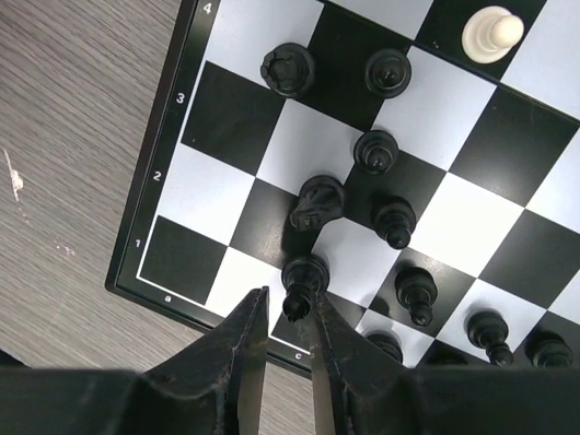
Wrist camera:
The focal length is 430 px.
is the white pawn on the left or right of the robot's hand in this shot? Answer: right
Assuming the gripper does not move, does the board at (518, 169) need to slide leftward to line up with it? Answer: Yes.
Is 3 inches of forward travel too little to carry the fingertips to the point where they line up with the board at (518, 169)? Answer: No.
